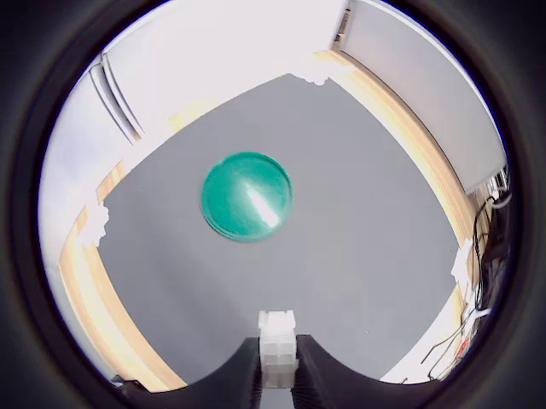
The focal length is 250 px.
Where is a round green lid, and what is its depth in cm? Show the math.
Position in the image: (247, 187)
Edges: (214, 228), (278, 164)
Apparent size = √((278 - 214)² + (228 - 164)²) = 91 px
Real size ≈ 8.7 cm
Distance = focal length × real size / apparent size = 250 × 8.7 / 91 = 23.9 cm
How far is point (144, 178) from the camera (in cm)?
23.0
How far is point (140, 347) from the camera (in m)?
0.176
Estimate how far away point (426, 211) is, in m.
0.240
